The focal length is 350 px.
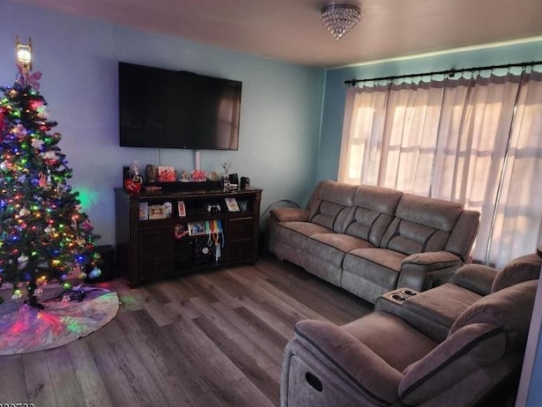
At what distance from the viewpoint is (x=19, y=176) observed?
8.48 ft

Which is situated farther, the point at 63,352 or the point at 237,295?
the point at 237,295

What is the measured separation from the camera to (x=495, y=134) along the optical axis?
10.7 ft

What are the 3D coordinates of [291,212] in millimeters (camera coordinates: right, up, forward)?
(257, -118, 4435)

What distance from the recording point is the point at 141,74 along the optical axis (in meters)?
3.44

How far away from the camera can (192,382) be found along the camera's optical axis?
2.13 m

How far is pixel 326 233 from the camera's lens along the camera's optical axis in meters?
3.99

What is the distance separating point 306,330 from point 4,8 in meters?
3.49

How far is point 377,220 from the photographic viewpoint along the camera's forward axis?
3832mm

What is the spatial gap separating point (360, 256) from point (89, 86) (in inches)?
120

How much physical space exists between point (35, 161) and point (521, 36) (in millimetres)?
4077

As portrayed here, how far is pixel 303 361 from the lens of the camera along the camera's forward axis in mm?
1641

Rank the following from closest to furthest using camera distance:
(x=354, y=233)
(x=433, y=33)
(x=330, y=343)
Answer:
(x=330, y=343) < (x=433, y=33) < (x=354, y=233)

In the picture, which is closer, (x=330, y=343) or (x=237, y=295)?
(x=330, y=343)

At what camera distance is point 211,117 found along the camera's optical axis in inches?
156

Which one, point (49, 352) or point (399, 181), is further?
point (399, 181)

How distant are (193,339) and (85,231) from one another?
130 cm

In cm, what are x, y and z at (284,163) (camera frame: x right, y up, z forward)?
(18, 56, 488)

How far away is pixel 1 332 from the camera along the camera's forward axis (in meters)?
2.46

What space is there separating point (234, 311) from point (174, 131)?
199cm

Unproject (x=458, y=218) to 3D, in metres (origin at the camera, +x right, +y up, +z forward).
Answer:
(1.75, -0.14, 3.27)

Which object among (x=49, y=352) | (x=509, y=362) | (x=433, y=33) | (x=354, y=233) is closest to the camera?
(x=509, y=362)

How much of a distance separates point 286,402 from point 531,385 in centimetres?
108
